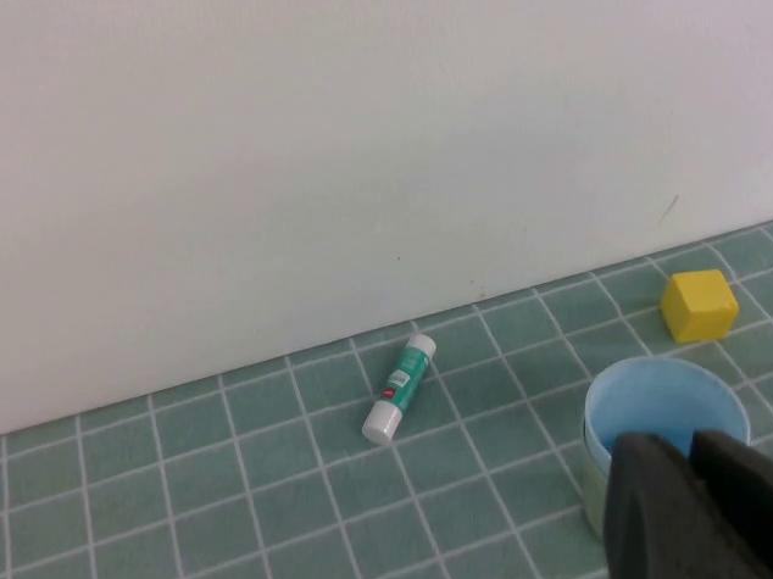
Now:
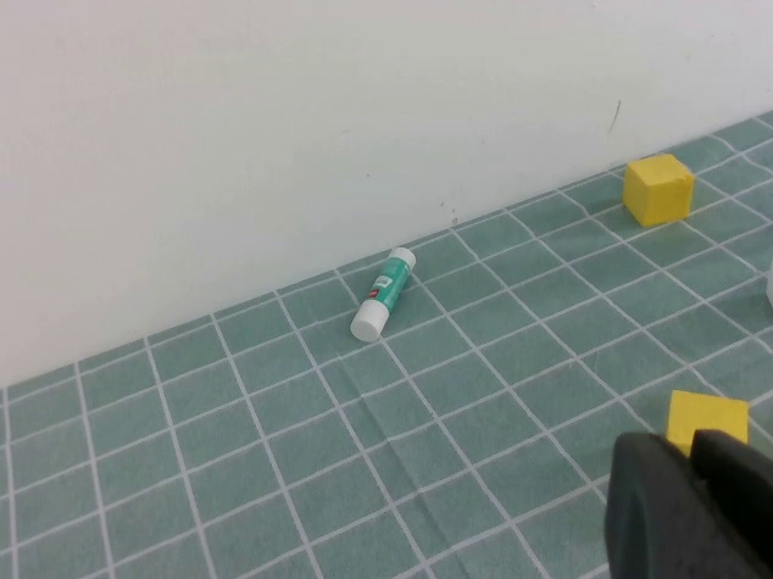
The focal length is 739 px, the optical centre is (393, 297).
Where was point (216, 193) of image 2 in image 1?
[238, 277]
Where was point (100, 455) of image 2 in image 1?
[98, 540]
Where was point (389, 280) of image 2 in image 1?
[407, 378]
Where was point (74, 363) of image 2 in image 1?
[75, 417]
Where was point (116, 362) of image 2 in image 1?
[120, 423]
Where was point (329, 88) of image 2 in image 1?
[370, 188]
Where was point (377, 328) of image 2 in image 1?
[388, 434]
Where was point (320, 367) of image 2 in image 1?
[326, 467]
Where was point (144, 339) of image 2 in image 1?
[150, 397]
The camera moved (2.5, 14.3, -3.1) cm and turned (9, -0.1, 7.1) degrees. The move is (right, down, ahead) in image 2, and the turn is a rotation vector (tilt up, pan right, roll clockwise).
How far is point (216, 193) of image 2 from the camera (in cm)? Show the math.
Match in image 1: (238, 277)
Lens distortion: small
Corrected for the turn = (238, 277) rotated by (-9, 0.1, -7.1) degrees = (244, 413)
Disparity in y = 413 - 193 = 220 px
Pixels from centre = 413 - 297 = 116 px
Depth = (focal length * move down - pixels from centre * move ahead) / disparity = (739 * 14.3 - 116 * (-3.1)) / 220 = (10567.7 - (-359.6)) / 220 = 10927.3 / 220 = 49.7 cm
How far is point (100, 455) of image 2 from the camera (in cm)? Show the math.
Match in image 1: (98, 540)
Lens distortion: small
Corrected for the turn = (98, 540) rotated by (-9, 0.1, -7.1) degrees = (120, 715)
Disparity in y = 715 - 455 = 260 px
Pixels from centre = 715 - 297 = 418 px
Depth = (focal length * move down - pixels from centre * move ahead) / disparity = (739 * 14.3 - 418 * (-3.1)) / 260 = (10567.7 - (-1295.8)) / 260 = 11863.5 / 260 = 45.6 cm
